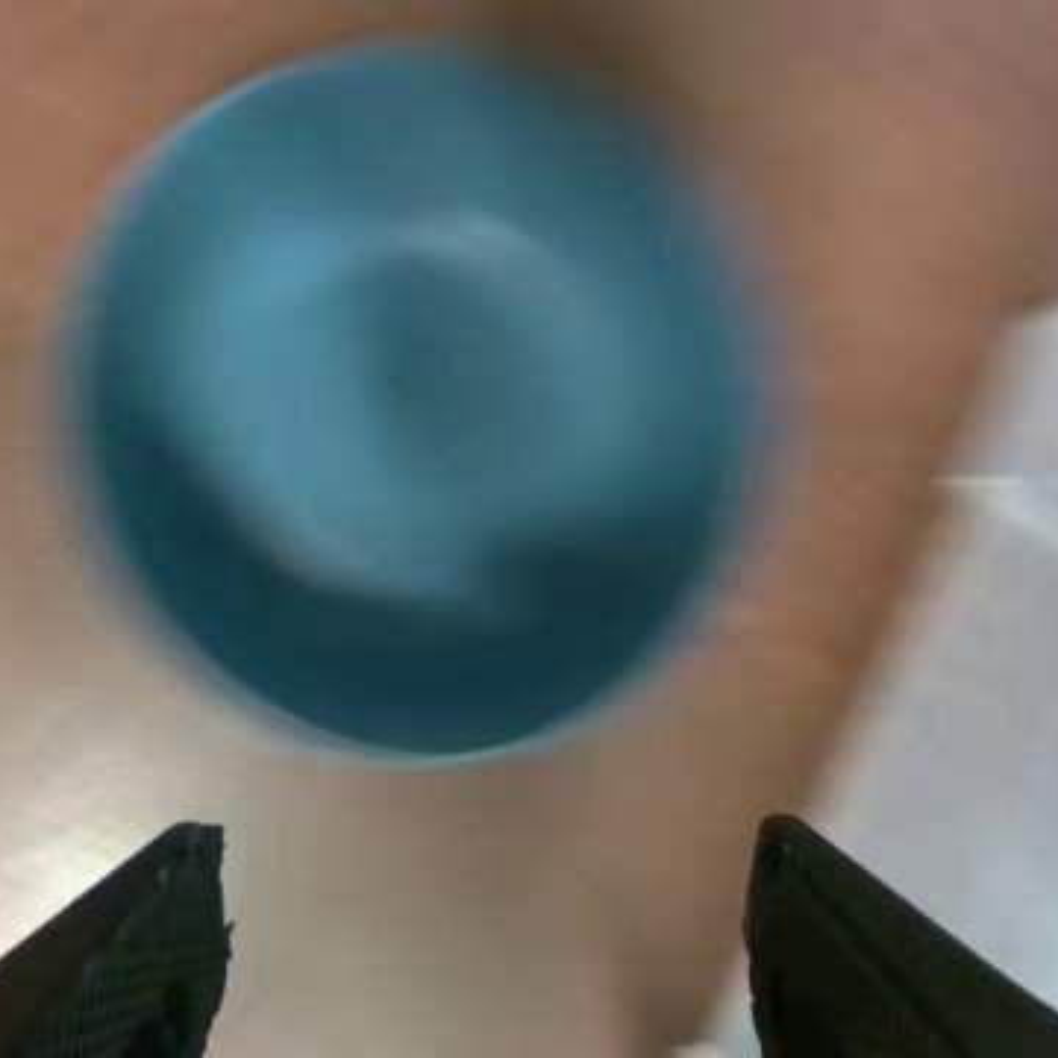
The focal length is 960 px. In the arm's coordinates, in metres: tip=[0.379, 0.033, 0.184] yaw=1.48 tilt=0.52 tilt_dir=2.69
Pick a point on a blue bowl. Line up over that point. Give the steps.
Blue bowl: pixel (415, 386)
Spot straight below the gripper: (337, 668)
Error right in the image ≈ 0.023 m
Error up in the image ≈ 0.082 m
Image right, in the arm's axes = (cos(yaw), sin(yaw)) = (cos(1.48), sin(1.48)) = (0.091, 0.996)
Image up, in the arm's axes = (-sin(yaw), cos(yaw)) = (-0.996, 0.091)
Move = error right × image right + error up × image up = 0.023 × (0.091, 0.996) + 0.082 × (-0.996, 0.091) = (-0.080, 0.030) m
Goal = tip + move = (0.379, 0.033) + (-0.080, 0.030) = (0.299, 0.063) m
Distance to move = √((-0.080)² + 0.030²) = 0.085 m
Lined up before the move (within 0.02 m)? 0.085 ≥ 0.02, so no
